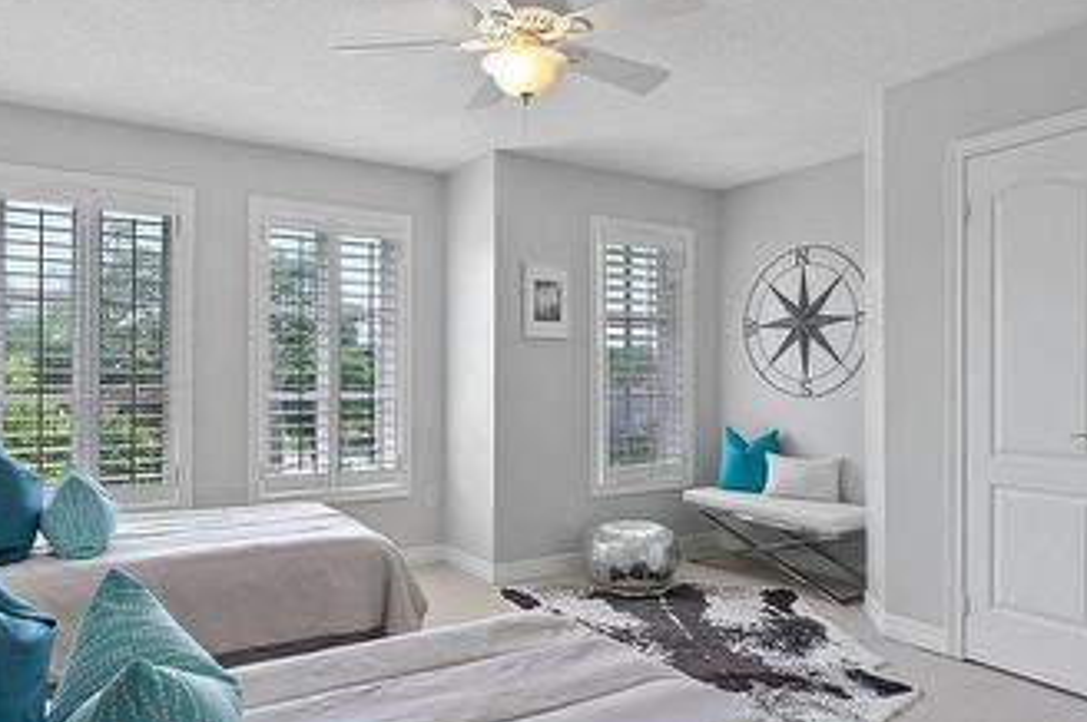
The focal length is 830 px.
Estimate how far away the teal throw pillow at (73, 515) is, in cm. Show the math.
Opposite edges: (77, 470), (77, 560)
True size: about 32.2 cm
Size in the image = 560 - 470 = 90 px
Distance from the camera = focal length * true size / size in the image = 830 * 32.2 / 90 = 297.0 cm
